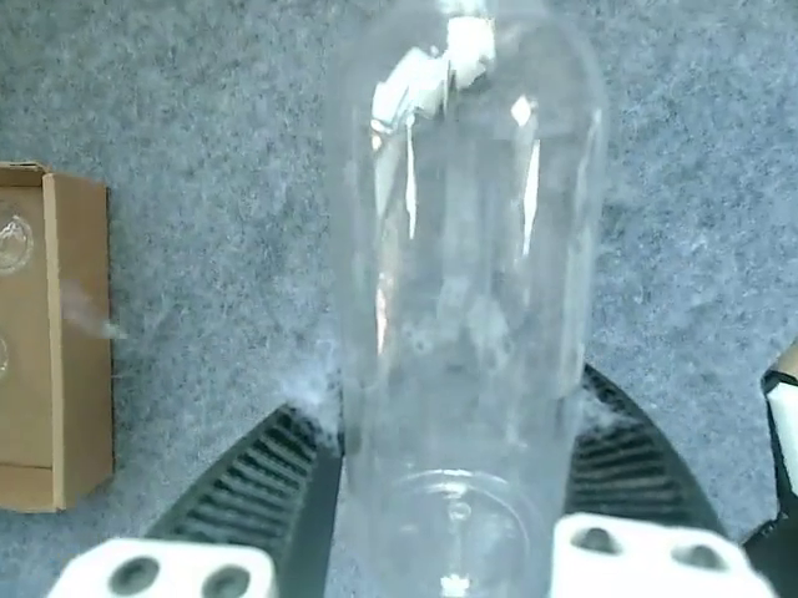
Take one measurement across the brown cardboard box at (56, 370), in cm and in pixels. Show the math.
Real span ≈ 16.2 cm
Edge pixels: (56, 173), (56, 510)
Apparent span = 510 − 173 = 337 px
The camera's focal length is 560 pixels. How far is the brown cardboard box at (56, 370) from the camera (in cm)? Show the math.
Depth = focal length × real span / apparent span = 560 × 16.2 / 337 = 26.9 cm
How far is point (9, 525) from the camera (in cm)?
31.4
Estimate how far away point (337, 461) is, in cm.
10.7
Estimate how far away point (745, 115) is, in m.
0.248
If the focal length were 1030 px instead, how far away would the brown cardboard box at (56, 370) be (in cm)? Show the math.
Depth = focal length × real span / apparent span = 1030 × 16.2 / 337 = 49.5 cm
